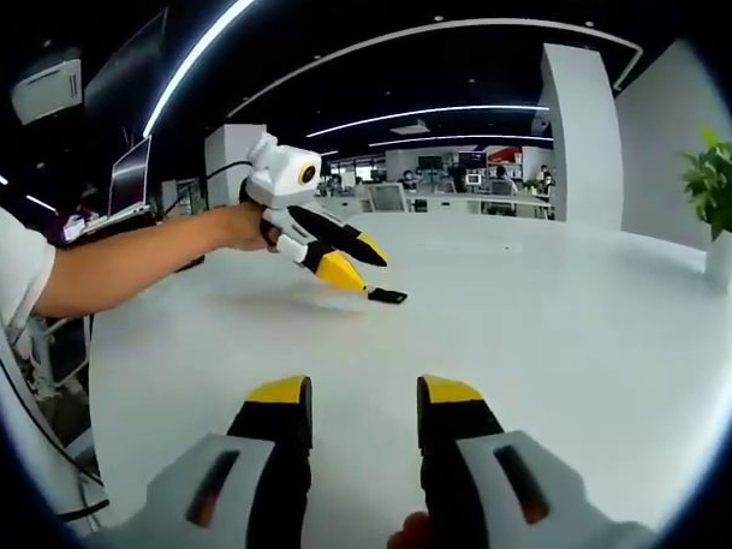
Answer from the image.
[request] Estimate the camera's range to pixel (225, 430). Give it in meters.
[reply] 0.12
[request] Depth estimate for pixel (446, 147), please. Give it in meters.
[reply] 4.63
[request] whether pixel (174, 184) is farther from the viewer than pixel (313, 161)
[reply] yes
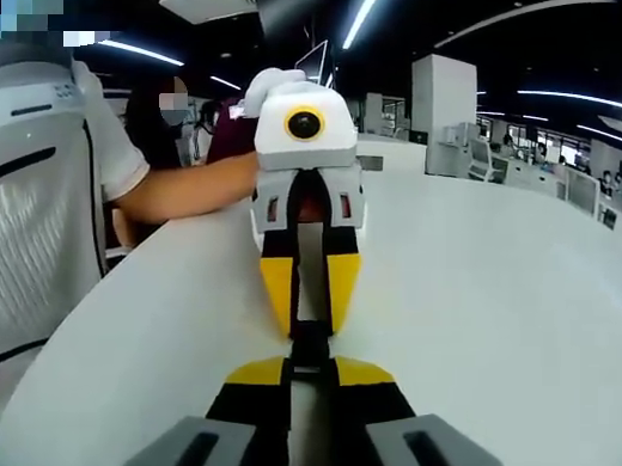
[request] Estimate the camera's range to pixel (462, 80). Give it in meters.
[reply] 3.45
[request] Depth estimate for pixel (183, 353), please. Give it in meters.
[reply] 0.13
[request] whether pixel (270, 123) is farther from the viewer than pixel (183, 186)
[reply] no
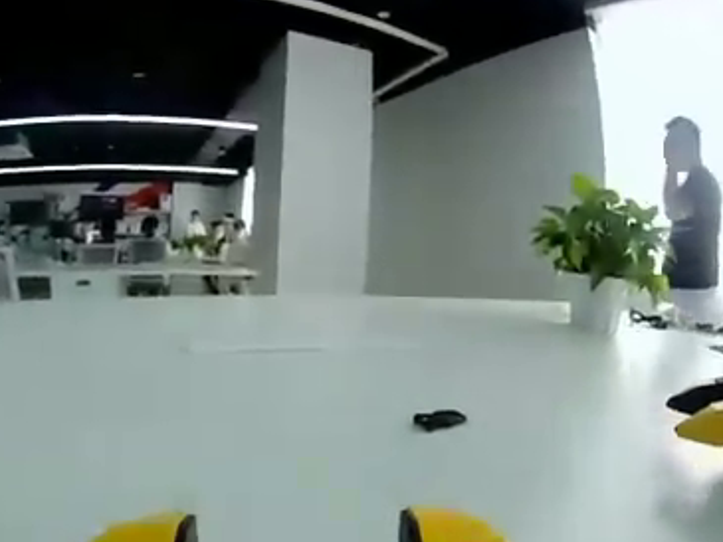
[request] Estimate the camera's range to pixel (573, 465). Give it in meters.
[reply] 0.24
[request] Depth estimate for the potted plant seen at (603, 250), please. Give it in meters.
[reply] 0.84
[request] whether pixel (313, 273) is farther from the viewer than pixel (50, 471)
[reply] yes
